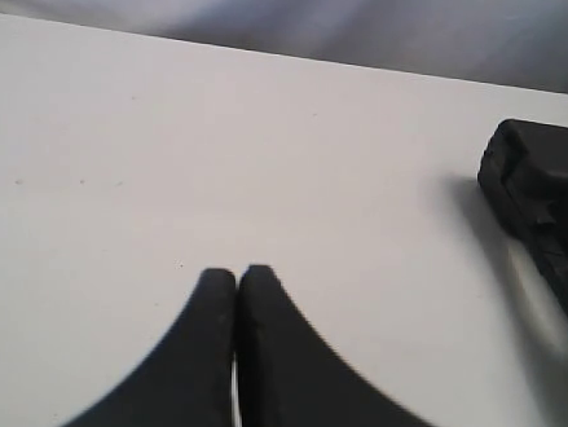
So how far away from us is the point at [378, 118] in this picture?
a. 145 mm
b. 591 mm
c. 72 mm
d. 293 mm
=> b
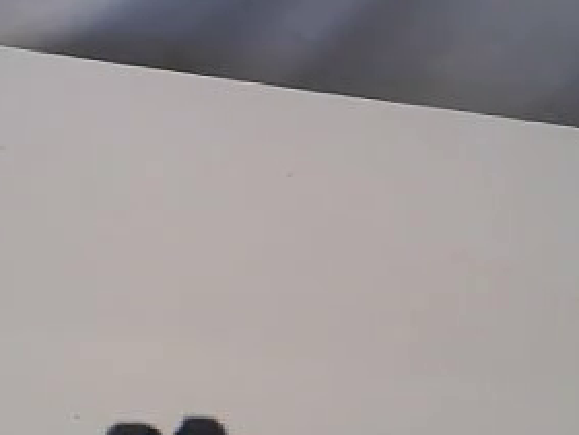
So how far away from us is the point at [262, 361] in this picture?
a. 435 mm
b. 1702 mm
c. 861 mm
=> a
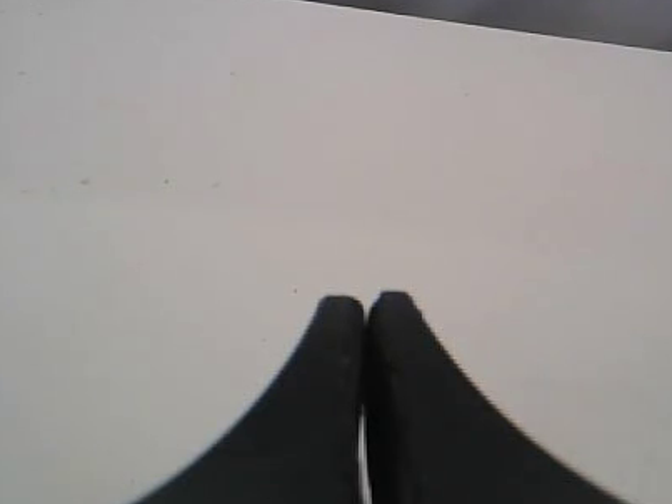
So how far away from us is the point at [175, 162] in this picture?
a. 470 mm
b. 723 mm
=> a
